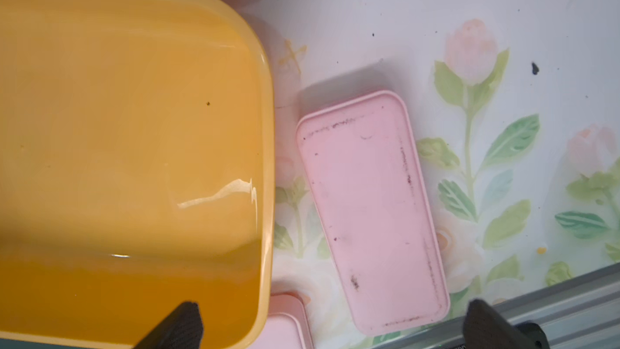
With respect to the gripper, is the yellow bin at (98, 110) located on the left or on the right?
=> left
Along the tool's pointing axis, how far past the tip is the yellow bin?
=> about 17.2 centimetres
